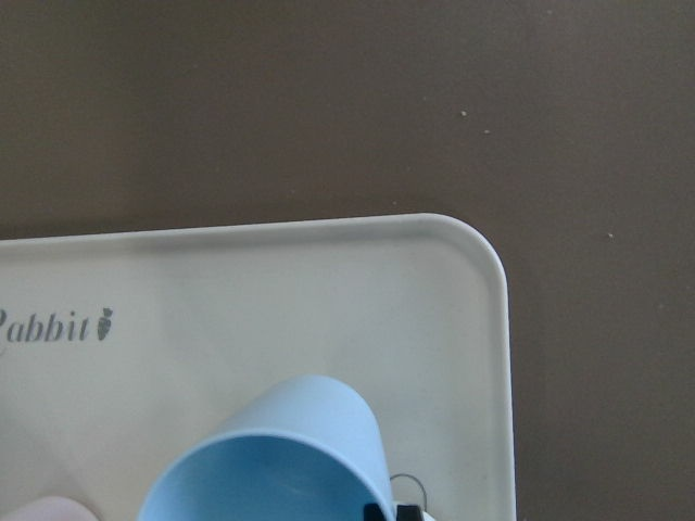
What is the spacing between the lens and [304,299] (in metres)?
0.24

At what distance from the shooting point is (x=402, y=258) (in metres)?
0.23

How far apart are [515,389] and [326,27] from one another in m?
0.19

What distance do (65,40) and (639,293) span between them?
294 millimetres

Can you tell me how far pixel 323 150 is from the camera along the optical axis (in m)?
0.23

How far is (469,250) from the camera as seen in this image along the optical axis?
0.22m

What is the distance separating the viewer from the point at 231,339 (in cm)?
24.5

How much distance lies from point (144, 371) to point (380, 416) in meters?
0.12

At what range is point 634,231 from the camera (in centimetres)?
21.6

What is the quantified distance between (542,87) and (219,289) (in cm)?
17.3

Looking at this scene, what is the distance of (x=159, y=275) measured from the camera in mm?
247

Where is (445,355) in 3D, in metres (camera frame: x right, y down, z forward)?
(0.044, 0.044, 0.230)

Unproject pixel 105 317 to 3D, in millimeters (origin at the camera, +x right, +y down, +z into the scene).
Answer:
(-123, 30, 253)

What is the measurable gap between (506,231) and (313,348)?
4.10 inches

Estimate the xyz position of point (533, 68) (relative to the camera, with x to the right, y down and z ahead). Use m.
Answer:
(0.080, -0.082, 0.217)

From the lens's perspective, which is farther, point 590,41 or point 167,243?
point 167,243

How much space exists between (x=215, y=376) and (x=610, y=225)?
195 mm

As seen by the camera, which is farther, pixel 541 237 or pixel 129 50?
pixel 129 50

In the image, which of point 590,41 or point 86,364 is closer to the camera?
point 590,41

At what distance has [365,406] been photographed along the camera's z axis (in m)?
0.23

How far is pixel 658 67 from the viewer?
8.26 inches
